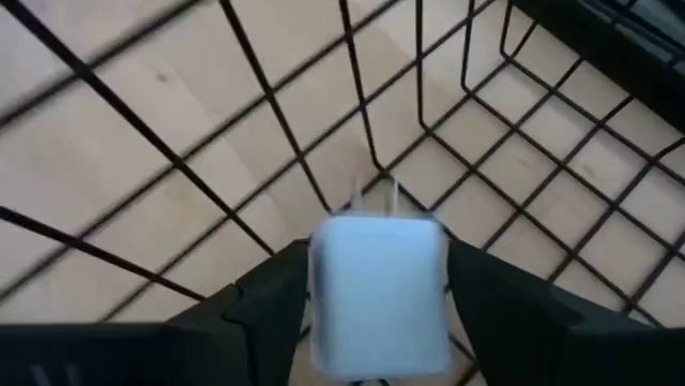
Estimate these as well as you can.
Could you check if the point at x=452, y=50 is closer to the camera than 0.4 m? Yep.
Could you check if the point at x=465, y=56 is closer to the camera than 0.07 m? Nope.
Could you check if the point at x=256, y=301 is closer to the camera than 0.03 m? Nope.
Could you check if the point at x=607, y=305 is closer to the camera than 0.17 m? Yep.
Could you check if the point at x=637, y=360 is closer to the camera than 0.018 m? Nope.
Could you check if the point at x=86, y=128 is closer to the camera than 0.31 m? Yep.
